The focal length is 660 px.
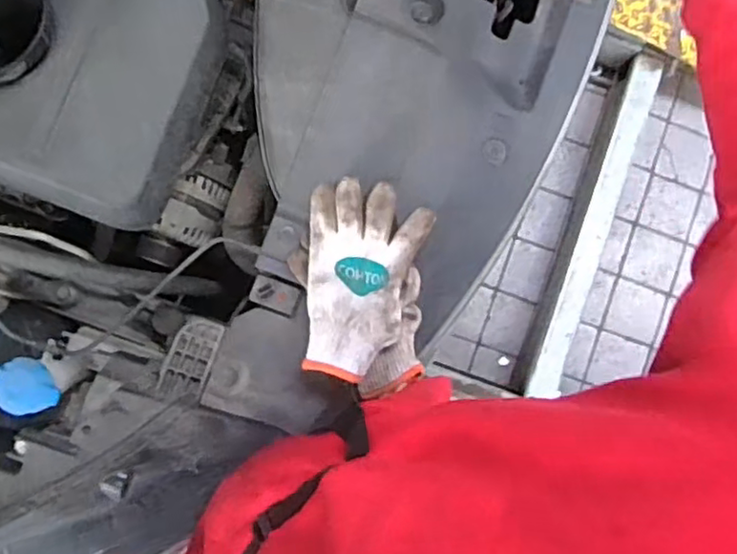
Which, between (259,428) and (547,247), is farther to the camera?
(547,247)

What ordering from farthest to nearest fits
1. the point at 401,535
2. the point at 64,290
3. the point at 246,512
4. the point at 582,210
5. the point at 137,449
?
the point at 582,210, the point at 64,290, the point at 137,449, the point at 246,512, the point at 401,535

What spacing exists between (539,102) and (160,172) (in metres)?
0.41

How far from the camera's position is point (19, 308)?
89.9 cm

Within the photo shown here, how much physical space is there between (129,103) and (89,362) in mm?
277

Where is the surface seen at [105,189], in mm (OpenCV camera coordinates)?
(-258, -86, 645)

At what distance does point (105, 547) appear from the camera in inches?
24.88

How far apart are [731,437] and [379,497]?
7.84 inches

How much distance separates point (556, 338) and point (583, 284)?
0.15 meters

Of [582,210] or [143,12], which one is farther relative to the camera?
[582,210]

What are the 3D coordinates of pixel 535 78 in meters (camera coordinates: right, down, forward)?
(0.181, -0.215, 0.714)

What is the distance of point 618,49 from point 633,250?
531 mm

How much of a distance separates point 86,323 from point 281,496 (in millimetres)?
525

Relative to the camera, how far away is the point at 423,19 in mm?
709

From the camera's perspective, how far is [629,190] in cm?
179.2

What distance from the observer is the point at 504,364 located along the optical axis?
1.77 meters

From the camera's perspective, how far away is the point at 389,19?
0.70 metres

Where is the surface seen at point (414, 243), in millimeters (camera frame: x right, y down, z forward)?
(46, -34, 651)

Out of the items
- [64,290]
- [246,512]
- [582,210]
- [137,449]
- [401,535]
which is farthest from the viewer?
[582,210]

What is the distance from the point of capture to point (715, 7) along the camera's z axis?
403 mm

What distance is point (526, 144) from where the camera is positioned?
70.9cm

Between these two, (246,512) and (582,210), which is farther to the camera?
(582,210)

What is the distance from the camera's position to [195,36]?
65.9 centimetres
